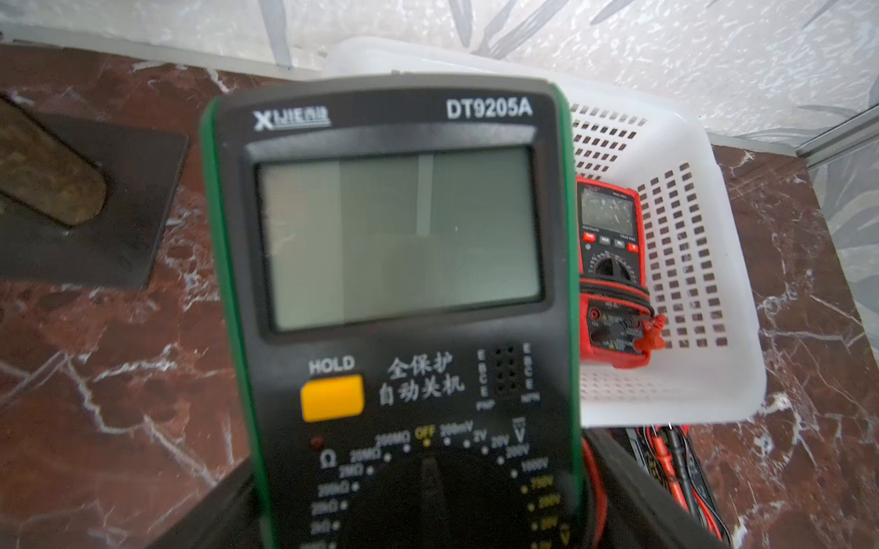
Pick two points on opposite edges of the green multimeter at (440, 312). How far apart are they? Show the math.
Physical size ≈ 7.2 cm
Edges: (227, 322), (576, 307)
Apparent size = √((576 − 227)² + (322 − 307)²) = 349 px
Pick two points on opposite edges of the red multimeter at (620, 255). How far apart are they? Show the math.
Physical size ≈ 17.0 cm
Edges: (619, 187), (623, 368)
Apparent size = √((623 − 619)² + (368 − 187)²) = 181 px
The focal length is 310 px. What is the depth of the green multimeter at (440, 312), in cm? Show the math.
Depth = focal length × physical size / apparent size = 310 × 7.2 / 349 = 6.4 cm
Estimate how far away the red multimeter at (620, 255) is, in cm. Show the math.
Depth = focal length × physical size / apparent size = 310 × 17.0 / 181 = 29.1 cm
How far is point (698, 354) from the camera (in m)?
0.263
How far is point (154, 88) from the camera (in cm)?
30.9
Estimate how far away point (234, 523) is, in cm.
6.6
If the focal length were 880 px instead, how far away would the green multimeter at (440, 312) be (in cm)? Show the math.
Depth = focal length × physical size / apparent size = 880 × 7.2 / 349 = 18.2 cm
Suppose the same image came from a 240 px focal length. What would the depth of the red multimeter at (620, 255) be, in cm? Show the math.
Depth = focal length × physical size / apparent size = 240 × 17.0 / 181 = 22.5 cm
